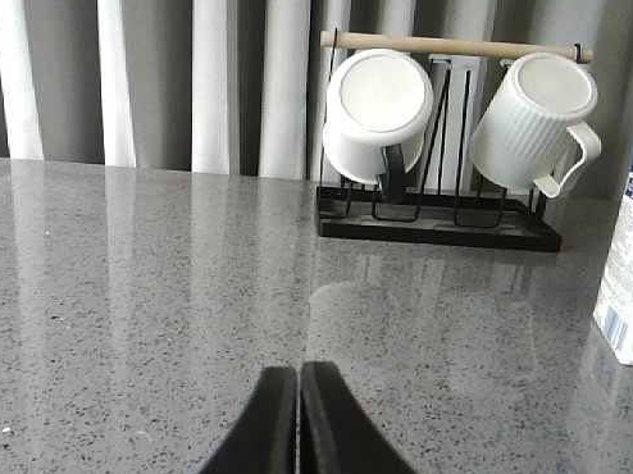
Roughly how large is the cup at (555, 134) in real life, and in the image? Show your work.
Real span ≈ 9.6 cm
Endpoints: (493, 100), (596, 157)
Apparent span = √((596 − 493)² + (157 − 100)²) = 118 px
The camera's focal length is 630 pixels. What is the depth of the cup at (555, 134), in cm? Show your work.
Distance = focal length × real span ÷ apparent span = 630 × 9.6 ÷ 118 = 51.3 cm
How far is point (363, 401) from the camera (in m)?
0.331
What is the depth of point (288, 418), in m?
0.096
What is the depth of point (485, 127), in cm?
56.4
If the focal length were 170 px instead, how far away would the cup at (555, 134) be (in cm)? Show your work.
Distance = focal length × real span ÷ apparent span = 170 × 9.6 ÷ 118 = 13.8 cm
